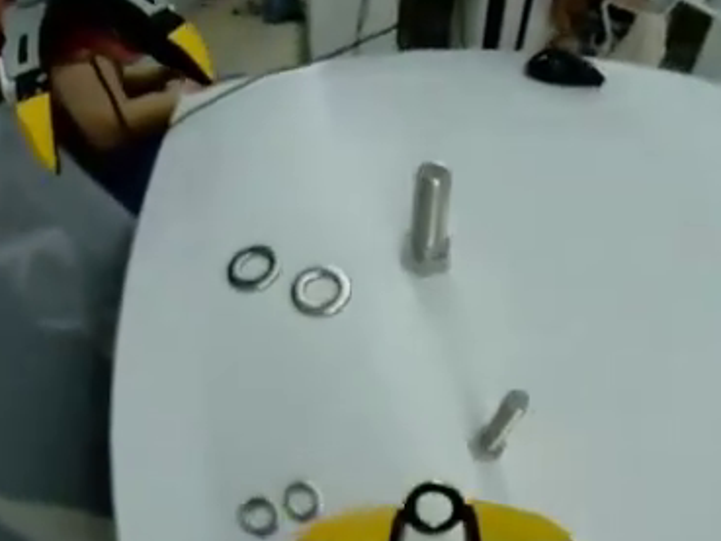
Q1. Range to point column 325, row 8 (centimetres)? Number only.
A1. 190.6

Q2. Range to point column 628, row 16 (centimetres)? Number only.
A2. 140.2

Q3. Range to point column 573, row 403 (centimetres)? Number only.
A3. 18.8

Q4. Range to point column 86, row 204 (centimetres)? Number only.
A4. 27.2

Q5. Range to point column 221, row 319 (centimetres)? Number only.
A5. 24.1

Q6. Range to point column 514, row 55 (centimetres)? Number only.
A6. 49.3

